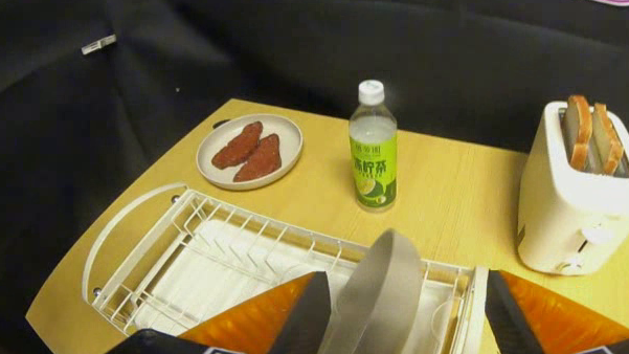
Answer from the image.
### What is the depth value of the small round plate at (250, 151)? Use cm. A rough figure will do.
about 61 cm

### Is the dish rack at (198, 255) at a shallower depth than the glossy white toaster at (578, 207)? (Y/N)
N

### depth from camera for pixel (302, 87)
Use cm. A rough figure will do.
about 74 cm

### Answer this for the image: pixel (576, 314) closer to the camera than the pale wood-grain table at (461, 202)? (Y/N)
Y

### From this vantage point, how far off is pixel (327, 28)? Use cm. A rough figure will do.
about 60 cm

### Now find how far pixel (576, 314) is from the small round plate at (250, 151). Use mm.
about 578 mm

